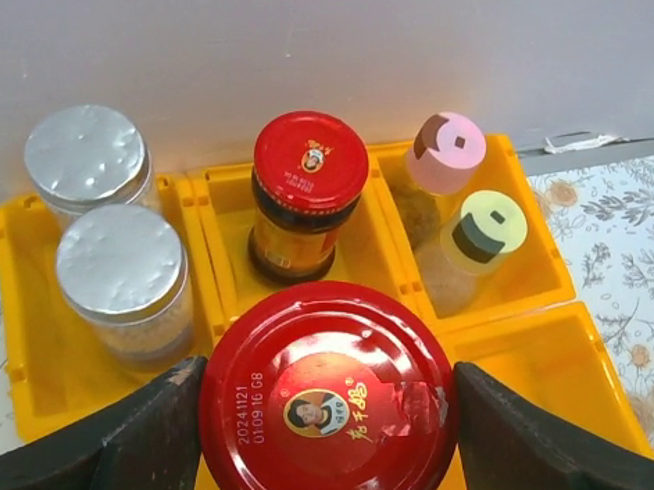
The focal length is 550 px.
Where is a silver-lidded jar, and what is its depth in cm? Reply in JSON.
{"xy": [88, 160], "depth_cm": 26.3}
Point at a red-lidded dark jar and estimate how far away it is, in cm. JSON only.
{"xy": [328, 407], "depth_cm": 12.8}
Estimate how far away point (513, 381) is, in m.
0.432
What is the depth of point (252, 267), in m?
0.407
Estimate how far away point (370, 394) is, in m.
0.130
